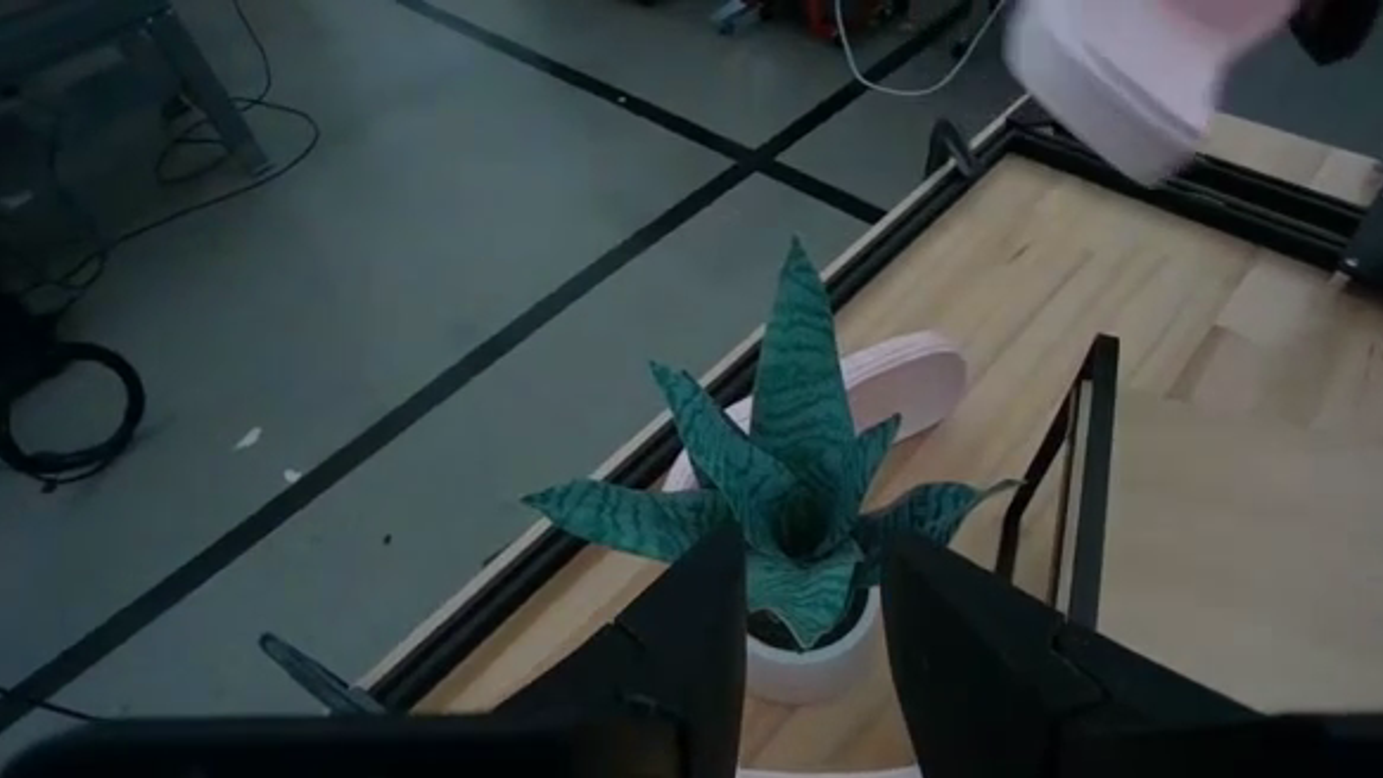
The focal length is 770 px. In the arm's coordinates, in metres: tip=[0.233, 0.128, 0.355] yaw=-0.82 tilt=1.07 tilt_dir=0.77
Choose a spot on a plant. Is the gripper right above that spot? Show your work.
Plant: at (784, 475)
Going straight down, the gripper lands: below the picture
Offset right in the picture ≈ 0.001 m
Offset up in the picture ≈ 0.166 m
Picture right, in the arm's axes = (cos(yaw), sin(yaw)) = (cos(-0.82), sin(-0.82)) = (0.682, -0.731)
Picture up, in the arm's axes = (-sin(yaw), cos(yaw)) = (0.731, 0.682)
Move = offset right × picture right + offset up × picture up = 0.001 × (0.682, -0.731) + 0.166 × (0.731, 0.682) = (0.122, 0.112) m
Goal = tip + move = (0.233, 0.128) + (0.122, 0.112) = (0.355, 0.240) m
Length of the move = √(0.122² + 0.112²) = 0.166 m
Lined up (within 0.02 m)? 0.166 ≥ 0.02, so no
